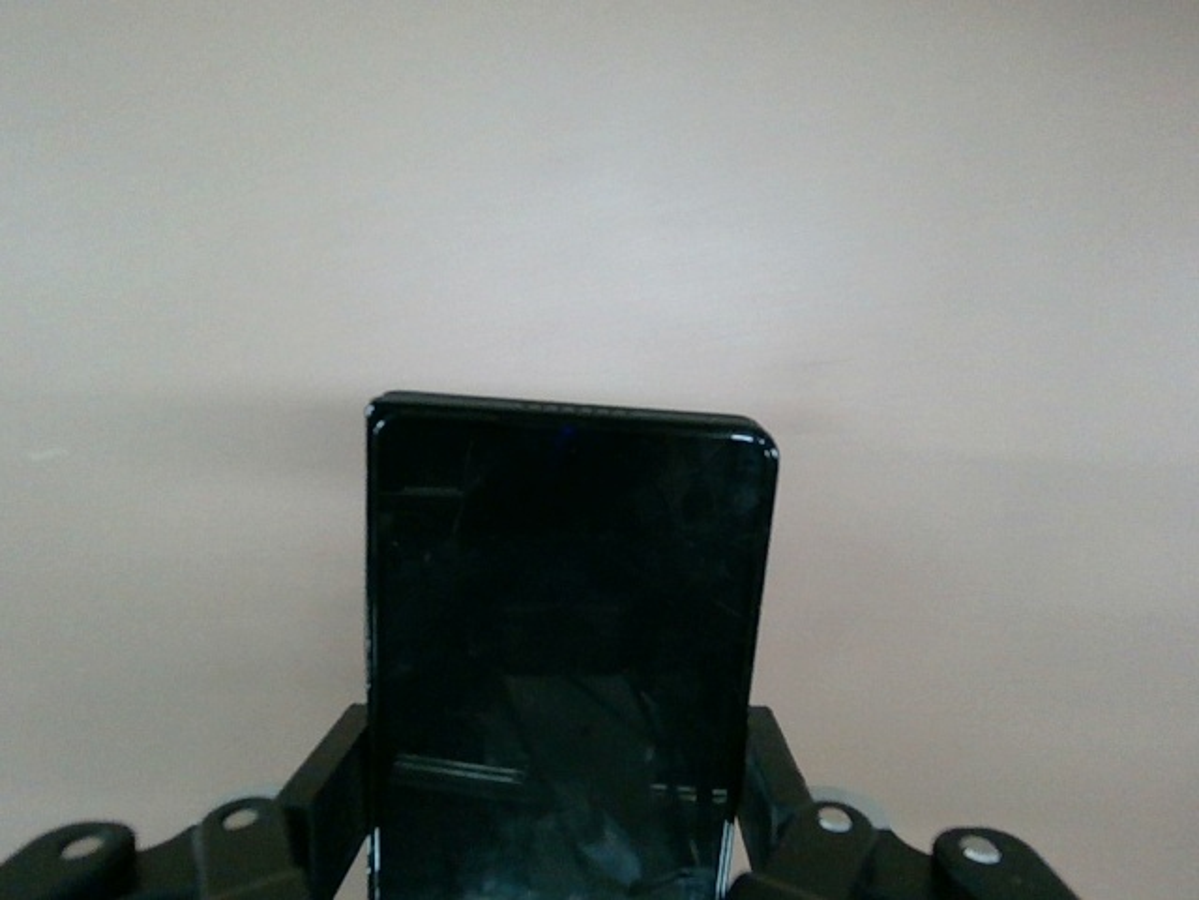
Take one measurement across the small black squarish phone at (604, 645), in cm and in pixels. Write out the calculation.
Physical size ≈ 7.0 cm
Opposite edges: (368, 645), (754, 645)
Apparent size = 754 - 368 = 386 px
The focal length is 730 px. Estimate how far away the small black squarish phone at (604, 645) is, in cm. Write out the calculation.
Distance = focal length · physical size / apparent size = 730 · 7.0 / 386 = 13.2 cm
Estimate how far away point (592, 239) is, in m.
0.272
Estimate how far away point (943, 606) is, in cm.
30.5
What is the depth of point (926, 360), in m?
0.286
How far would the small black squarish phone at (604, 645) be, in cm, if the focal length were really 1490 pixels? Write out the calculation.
Distance = focal length · physical size / apparent size = 1490 · 7.0 / 386 = 27.0 cm
